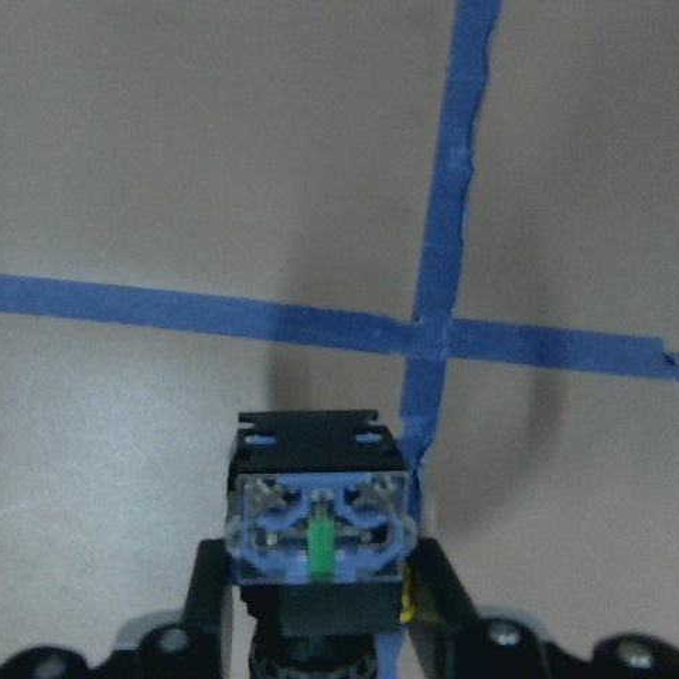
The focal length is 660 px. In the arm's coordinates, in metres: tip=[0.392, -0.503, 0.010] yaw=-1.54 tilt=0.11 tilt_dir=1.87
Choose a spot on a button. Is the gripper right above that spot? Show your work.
Button: at (318, 526)
Where the gripper would land: (317, 578)
Offset right in the picture ≈ 0.002 m
Offset up in the picture ≈ 0.022 m
Picture right, in the arm's axes = (cos(yaw), sin(yaw)) = (cos(-1.54), sin(-1.54)) = (0.031, -1.000)
Picture up, in the arm's axes = (-sin(yaw), cos(yaw)) = (1.000, 0.031)
Move = offset right · picture right + offset up · picture up = 0.002 · (0.031, -1.000) + 0.022 · (1.000, 0.031) = (0.022, -0.001) m
Goal = tip + move = (0.392, -0.503) + (0.022, -0.001) = (0.414, -0.504) m
Distance to move = √(0.022² + (-0.001)²) = 0.022 m
Lined up (within 0.02 m)? 0.022 ≥ 0.02, so no
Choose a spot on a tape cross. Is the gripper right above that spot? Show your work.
Tape cross: at (432, 340)
Where the gripper would land: (317, 578)
Offset right in the picture ≈ 0.029 m
Offset up in the picture ≈ 0.056 m
Picture right, in the arm's axes = (cos(yaw), sin(yaw)) = (cos(-1.54), sin(-1.54)) = (0.031, -1.000)
Picture up, in the arm's axes = (-sin(yaw), cos(yaw)) = (1.000, 0.031)
Move = offset right · picture right + offset up · picture up = 0.029 · (0.031, -1.000) + 0.056 · (1.000, 0.031) = (0.057, -0.027) m
Goal = tip + move = (0.392, -0.503) + (0.057, -0.027) = (0.449, -0.530) m
Distance to move = √(0.057² + (-0.027)²) = 0.063 m
Lined up (within 0.02 m)? 0.063 ≥ 0.02, so no
